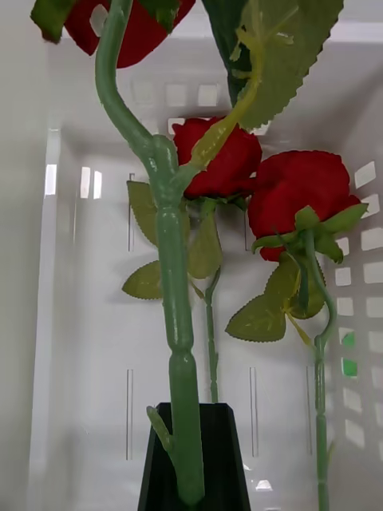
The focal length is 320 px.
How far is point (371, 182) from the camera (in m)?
0.238
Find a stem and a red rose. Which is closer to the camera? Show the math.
Stem: pixel (322, 460), depth ≈ 25.9 cm
Red rose: pixel (281, 187), depth ≈ 21.5 cm
Compare the depths: 21.5 < 25.9
Answer: red rose
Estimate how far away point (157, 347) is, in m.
0.273
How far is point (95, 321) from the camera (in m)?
0.274
